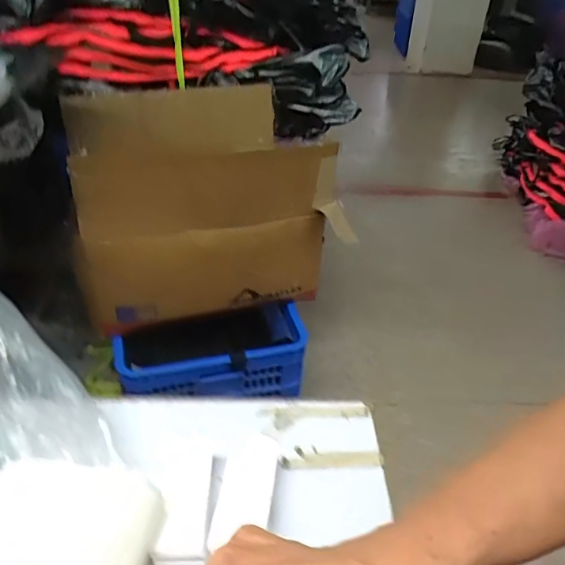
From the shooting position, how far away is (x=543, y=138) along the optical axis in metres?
2.299

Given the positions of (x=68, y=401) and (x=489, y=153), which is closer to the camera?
(x=68, y=401)

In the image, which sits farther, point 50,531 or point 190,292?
point 190,292

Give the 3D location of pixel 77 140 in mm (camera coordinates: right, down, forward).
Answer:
(-444, -307, 1106)

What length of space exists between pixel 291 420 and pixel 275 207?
28.68 inches

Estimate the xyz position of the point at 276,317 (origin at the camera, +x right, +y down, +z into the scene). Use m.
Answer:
(-0.015, 0.087, 1.269)

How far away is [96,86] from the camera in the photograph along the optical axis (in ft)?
4.317

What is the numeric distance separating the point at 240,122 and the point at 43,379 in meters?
1.013

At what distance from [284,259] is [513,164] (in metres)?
1.871

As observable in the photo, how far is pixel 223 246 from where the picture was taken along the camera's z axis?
1.050 metres

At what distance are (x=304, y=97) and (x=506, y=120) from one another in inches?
65.20

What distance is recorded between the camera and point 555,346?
1894 millimetres

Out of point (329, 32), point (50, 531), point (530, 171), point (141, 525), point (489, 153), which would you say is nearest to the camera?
point (50, 531)

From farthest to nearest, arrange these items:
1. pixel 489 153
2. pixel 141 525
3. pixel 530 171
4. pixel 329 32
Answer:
pixel 489 153
pixel 530 171
pixel 329 32
pixel 141 525

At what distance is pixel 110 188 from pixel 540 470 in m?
0.825

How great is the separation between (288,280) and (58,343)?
70.9 centimetres

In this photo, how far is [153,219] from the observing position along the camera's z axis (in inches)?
38.48

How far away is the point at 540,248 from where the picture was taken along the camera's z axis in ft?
6.573

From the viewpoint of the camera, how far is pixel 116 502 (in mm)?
289

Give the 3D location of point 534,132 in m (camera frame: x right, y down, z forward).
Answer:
(1.167, -0.694, 2.370)

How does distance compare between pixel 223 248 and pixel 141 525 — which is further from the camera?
pixel 223 248

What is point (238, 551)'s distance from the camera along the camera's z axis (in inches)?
10.12

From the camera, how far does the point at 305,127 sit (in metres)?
1.453
